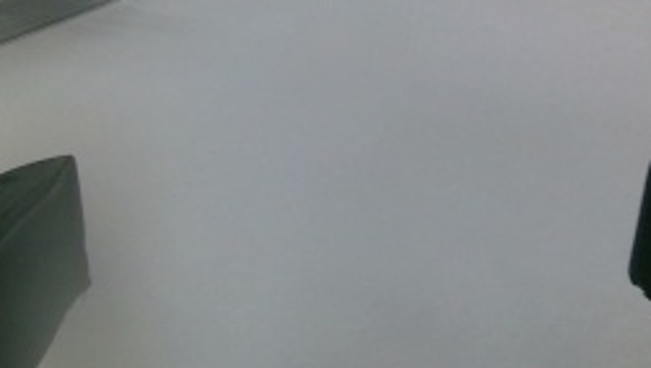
Query: Guess how far pixel column 224, row 149 is from the lens.
Result: 26.5 centimeters.
Query: Pixel column 224, row 149 is how far from pixel column 112, row 343?
Result: 11.0 centimeters.
Query: Quick check: how far is pixel column 569, row 218 from pixel column 377, row 37?
Result: 19.0 centimeters.
